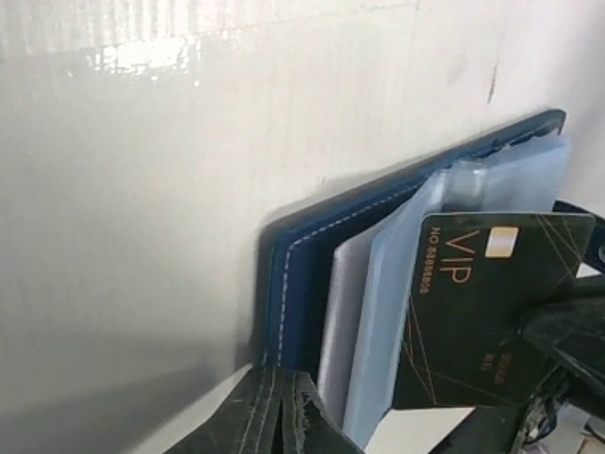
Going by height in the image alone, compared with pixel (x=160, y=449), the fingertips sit higher.
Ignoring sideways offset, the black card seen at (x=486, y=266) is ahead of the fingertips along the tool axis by 5 centimeters.
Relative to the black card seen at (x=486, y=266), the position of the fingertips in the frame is lower.
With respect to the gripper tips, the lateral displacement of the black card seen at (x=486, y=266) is 6 centimeters right.
